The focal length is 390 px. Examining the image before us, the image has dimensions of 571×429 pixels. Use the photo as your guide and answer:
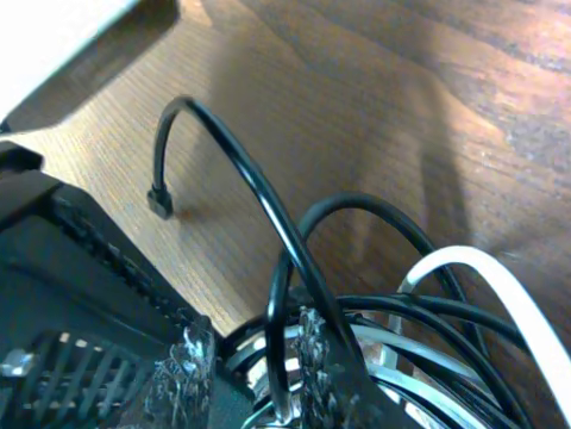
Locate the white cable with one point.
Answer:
(513,298)

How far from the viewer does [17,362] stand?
7.3cm

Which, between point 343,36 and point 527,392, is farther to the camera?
point 343,36

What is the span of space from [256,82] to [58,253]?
0.411ft

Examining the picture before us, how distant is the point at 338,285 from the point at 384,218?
0.03m

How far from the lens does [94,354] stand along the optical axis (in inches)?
3.25

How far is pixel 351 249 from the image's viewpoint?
13.4cm

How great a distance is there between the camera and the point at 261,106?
0.17 meters

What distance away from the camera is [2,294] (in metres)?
0.07

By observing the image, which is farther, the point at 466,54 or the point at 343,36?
the point at 343,36

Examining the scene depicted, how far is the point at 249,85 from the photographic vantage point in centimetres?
18.0

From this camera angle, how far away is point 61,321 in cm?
7.5

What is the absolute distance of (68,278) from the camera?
77 mm

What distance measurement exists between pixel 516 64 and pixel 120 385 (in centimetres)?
14.0

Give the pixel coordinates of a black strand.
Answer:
(278, 286)

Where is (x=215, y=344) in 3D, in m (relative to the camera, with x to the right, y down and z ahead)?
(-0.020, 0.037, 0.109)

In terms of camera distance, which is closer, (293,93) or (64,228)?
(64,228)

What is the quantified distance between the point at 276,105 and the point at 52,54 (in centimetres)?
11.7

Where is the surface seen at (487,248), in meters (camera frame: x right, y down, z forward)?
(0.055, 0.009, 0.112)
